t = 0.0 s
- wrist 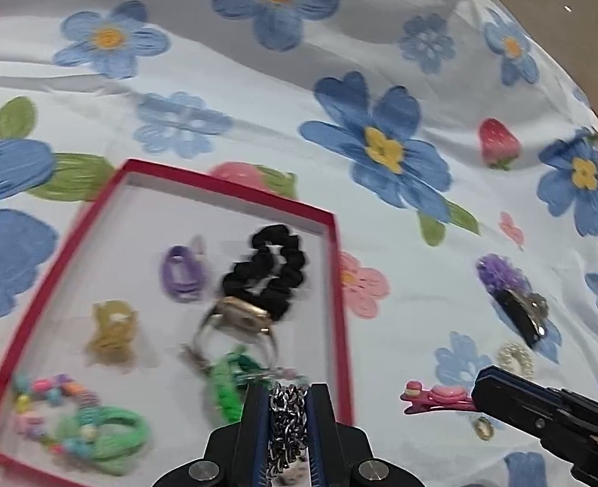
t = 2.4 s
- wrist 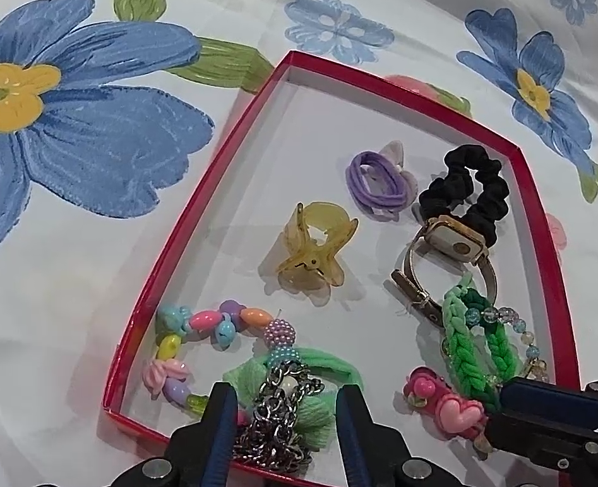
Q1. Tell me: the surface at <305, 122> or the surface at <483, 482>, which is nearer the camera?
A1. The surface at <483, 482>

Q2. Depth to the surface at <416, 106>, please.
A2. Approx. 30.3 centimeters

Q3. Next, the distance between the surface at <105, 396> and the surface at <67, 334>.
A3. Approx. 3.8 centimeters

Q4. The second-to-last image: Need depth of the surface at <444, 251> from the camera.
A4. Approx. 49.5 centimeters

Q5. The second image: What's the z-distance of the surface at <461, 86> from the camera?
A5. Approx. 36.8 centimeters

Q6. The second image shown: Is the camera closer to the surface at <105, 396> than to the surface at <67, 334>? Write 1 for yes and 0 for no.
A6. 1

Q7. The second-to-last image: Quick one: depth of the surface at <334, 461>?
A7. Approx. 8.0 centimeters

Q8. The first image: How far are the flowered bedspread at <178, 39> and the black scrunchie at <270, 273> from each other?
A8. Approx. 35.8 centimeters

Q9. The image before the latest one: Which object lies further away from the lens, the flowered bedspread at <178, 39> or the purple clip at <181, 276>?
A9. The flowered bedspread

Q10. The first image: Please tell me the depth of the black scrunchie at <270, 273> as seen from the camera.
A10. Approx. 31.7 centimeters

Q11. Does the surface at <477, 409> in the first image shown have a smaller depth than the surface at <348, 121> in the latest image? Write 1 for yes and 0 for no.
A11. 1

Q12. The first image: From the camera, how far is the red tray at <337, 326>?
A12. Approx. 29.2 centimeters

